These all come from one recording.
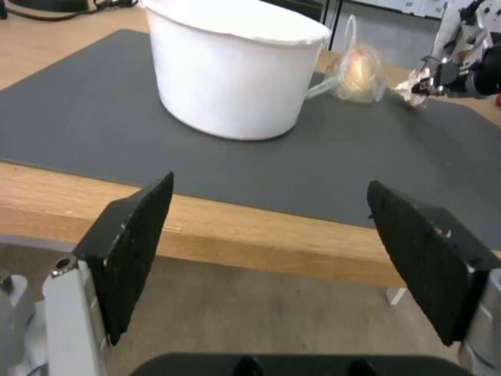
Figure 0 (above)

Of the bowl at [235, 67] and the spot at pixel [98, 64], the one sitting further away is the spot at pixel [98, 64].
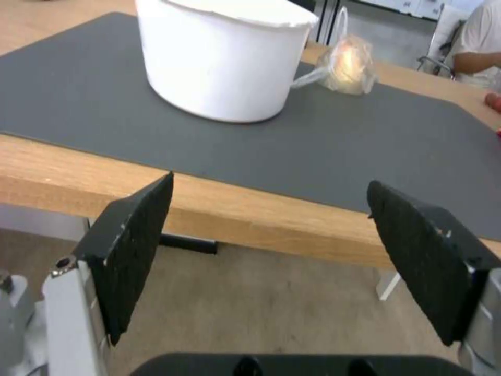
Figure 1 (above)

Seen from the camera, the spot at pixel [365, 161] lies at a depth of 0.31m.
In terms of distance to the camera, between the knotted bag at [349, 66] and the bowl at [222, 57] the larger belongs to the knotted bag.
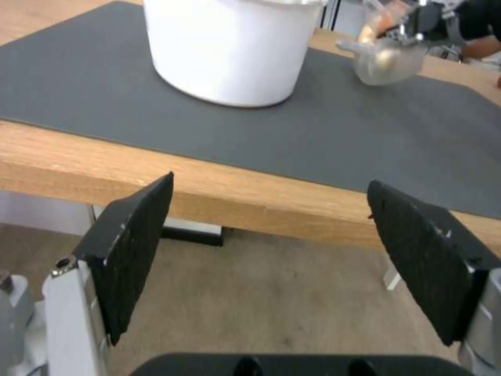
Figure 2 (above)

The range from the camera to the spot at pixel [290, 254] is 1.20m.
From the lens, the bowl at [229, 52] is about 0.25m away.
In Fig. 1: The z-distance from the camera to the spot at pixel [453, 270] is 0.08m.
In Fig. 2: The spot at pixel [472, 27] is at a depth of 0.31m.
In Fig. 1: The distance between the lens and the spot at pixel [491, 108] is 0.66m.
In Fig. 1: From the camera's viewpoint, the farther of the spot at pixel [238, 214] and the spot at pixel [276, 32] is the spot at pixel [276, 32].
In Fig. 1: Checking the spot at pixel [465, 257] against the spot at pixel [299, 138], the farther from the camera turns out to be the spot at pixel [299, 138].
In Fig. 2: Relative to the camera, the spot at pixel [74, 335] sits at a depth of 0.06m.
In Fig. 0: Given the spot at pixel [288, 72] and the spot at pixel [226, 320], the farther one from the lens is the spot at pixel [226, 320].
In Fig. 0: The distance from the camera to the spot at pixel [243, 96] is 0.26m.
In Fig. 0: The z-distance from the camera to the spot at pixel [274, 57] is 0.24m.
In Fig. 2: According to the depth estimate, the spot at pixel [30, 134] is 0.20m from the camera.
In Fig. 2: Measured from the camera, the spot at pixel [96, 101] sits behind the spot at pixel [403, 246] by 0.15m.
